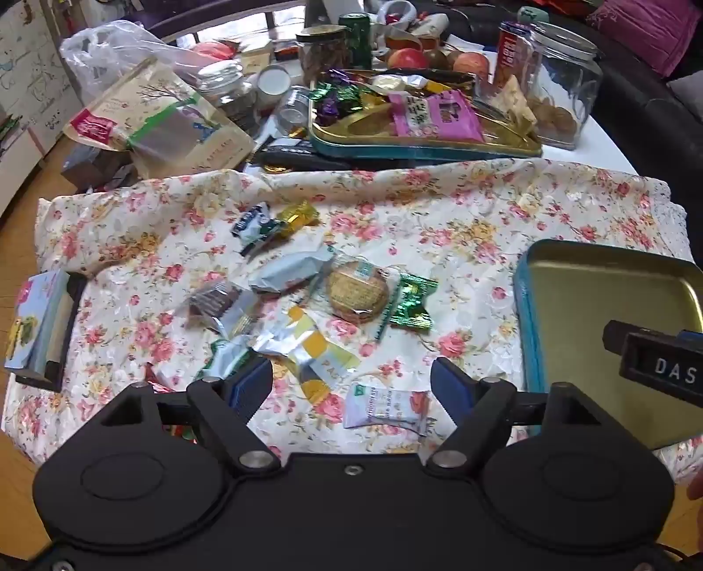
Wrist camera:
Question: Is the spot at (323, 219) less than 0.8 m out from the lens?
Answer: yes

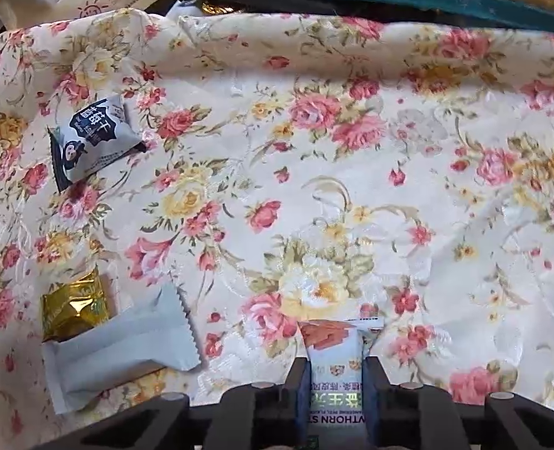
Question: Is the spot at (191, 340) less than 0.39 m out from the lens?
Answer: yes

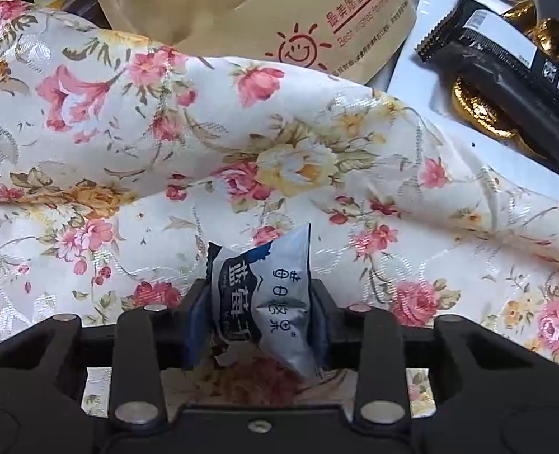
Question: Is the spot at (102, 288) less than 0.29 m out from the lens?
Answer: yes

